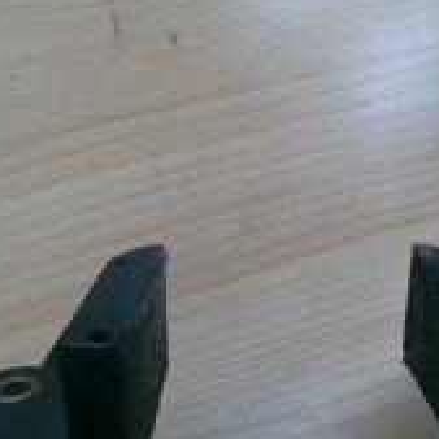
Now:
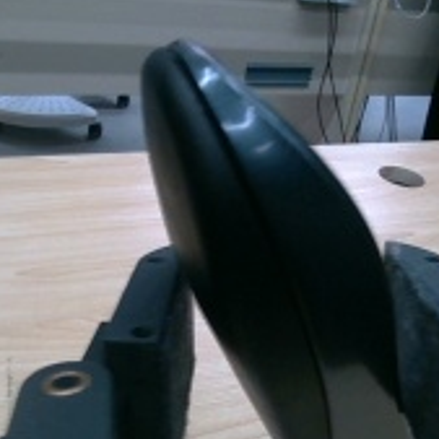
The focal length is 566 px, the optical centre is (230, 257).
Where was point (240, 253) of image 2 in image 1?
moved
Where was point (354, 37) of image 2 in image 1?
out of view
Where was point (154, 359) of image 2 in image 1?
on the gripper
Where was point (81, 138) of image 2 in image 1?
out of view
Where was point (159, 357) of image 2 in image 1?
on the gripper
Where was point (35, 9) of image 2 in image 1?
out of view
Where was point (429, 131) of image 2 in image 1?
out of view
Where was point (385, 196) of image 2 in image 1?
out of view
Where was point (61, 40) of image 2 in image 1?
out of view
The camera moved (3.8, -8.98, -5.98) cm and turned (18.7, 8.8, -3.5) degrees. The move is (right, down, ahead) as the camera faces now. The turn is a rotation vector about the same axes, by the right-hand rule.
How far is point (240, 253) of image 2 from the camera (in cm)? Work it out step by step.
Same point in image 1: it moved, so can't triangulate
Depth by eye ≈ 7.6 cm
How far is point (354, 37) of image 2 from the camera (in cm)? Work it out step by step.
Same point in image 1: out of view, so can't triangulate
Depth by eye ≈ 162.2 cm
